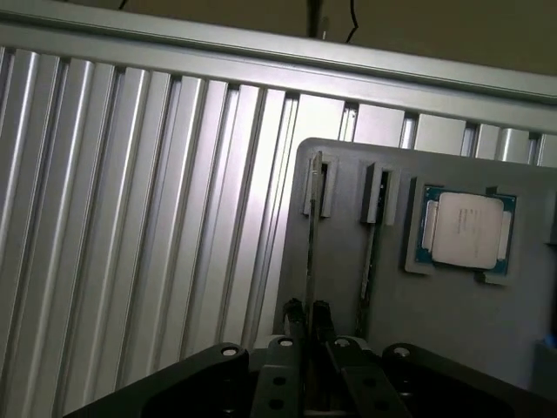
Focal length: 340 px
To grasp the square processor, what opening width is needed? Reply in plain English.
A grasp on the square processor requires a jaw opening of about 53mm.
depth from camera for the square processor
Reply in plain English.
The estimated depth of the square processor from the camera is 202mm.
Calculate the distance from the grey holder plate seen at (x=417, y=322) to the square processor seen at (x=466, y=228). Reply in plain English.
The straight-line distance between the grey holder plate and the square processor is 65mm.
